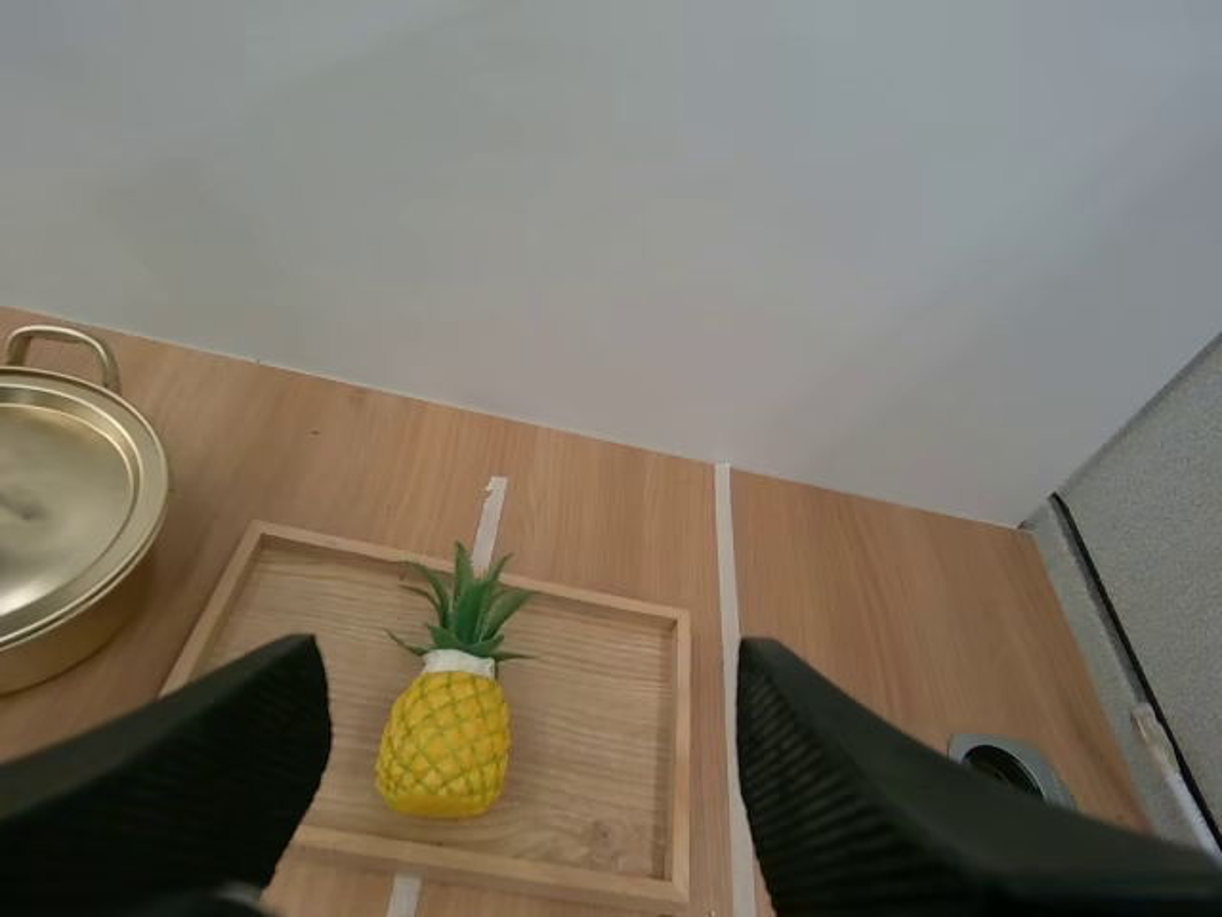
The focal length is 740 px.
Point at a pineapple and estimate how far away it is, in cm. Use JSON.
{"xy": [443, 759], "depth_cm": 31.9}
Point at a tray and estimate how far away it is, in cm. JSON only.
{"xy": [587, 826], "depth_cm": 36.7}
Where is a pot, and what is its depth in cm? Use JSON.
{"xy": [83, 457], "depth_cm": 36.7}
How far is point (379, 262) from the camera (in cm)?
46.2
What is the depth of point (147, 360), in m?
0.508
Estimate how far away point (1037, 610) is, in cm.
55.0
